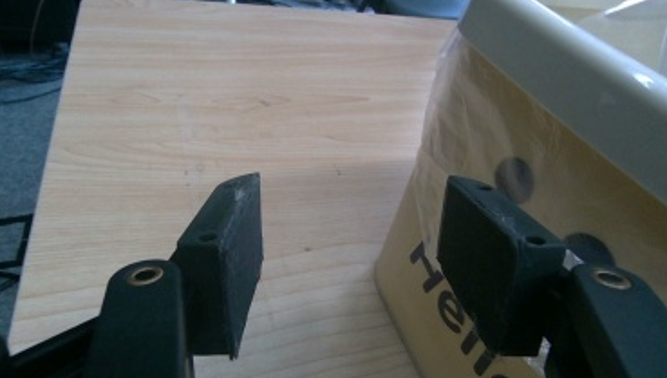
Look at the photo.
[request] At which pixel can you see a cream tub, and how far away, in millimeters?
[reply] x=564, y=158, 98mm
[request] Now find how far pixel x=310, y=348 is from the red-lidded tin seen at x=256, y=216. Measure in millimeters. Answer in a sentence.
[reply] I don't see a red-lidded tin.
